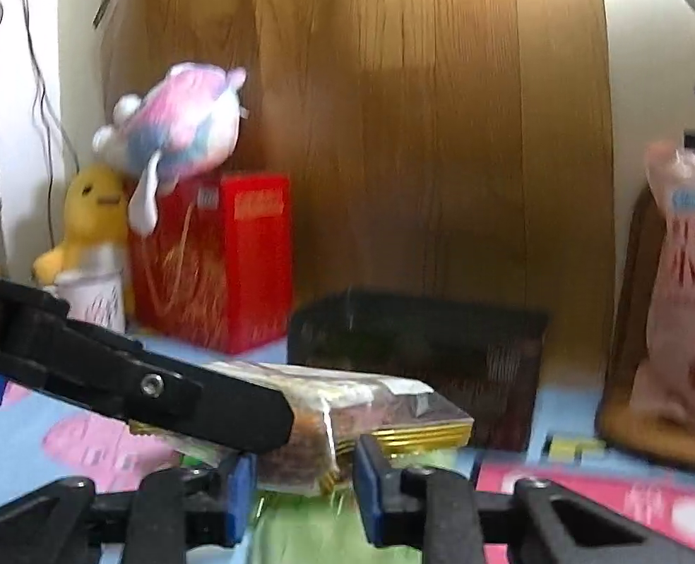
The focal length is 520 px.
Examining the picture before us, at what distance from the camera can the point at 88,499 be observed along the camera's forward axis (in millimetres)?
76

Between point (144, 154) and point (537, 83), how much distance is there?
1.376ft

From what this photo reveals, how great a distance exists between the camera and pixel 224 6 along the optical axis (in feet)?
2.017

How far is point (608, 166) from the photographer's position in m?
0.431

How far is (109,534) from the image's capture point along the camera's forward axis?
0.077m

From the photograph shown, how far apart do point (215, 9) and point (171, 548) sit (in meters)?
0.705

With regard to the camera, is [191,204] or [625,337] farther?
[191,204]

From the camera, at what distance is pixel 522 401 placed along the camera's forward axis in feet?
1.139

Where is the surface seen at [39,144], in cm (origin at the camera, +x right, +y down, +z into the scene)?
(-55.1, -26.2, 82.0)

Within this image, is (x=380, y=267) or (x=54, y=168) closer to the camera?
(x=380, y=267)

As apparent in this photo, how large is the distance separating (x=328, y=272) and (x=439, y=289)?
139mm

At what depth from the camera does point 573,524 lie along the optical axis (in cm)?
7.7

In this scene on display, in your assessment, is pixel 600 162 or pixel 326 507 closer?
pixel 326 507

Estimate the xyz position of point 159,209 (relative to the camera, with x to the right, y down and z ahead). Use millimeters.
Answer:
(-219, -88, 587)

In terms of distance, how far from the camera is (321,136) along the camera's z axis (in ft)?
1.941

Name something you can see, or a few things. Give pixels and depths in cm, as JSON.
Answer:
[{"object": "black basket", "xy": [419, 351], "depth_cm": 37.4}]

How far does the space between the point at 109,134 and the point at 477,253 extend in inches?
18.97

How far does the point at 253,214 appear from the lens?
1.814 ft
